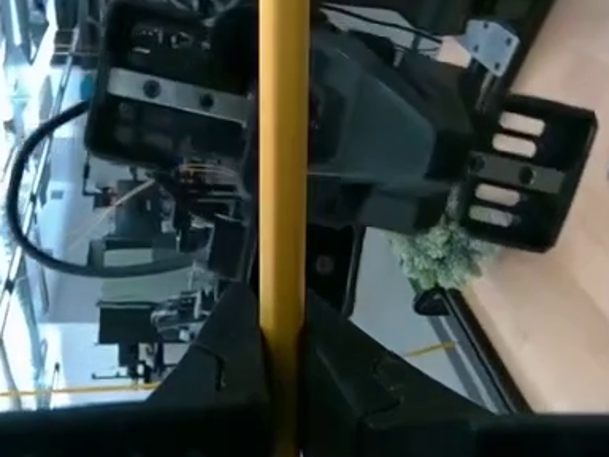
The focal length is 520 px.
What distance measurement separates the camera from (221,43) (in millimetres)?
180

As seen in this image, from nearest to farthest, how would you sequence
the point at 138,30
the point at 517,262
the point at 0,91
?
the point at 138,30, the point at 517,262, the point at 0,91

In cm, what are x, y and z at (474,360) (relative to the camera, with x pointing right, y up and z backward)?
(22.1, -17.4, -72.0)

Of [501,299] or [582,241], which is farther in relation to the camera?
[501,299]

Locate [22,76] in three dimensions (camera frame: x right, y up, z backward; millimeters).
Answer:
(-2811, 1518, -4736)

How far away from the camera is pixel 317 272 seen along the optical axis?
214 millimetres

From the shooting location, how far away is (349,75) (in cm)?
14.0

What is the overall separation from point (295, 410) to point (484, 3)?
625 mm

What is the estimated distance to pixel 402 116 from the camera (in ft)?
0.393

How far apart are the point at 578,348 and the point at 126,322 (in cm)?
505.2

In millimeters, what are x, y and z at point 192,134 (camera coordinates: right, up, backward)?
(-40, 34, -180)

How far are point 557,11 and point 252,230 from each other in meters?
0.557

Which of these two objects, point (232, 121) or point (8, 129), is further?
point (8, 129)

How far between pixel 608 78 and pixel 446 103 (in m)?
0.514

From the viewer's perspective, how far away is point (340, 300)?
21.5cm

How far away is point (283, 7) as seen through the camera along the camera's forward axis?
7.2 cm

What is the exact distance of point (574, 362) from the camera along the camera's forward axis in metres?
0.584

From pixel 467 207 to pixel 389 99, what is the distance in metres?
0.098

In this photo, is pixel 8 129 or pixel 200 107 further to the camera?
pixel 8 129

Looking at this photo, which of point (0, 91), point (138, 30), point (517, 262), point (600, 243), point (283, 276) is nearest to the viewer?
point (283, 276)

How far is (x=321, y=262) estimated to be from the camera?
0.700 feet

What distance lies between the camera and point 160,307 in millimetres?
4820

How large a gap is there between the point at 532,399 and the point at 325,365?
0.644 meters
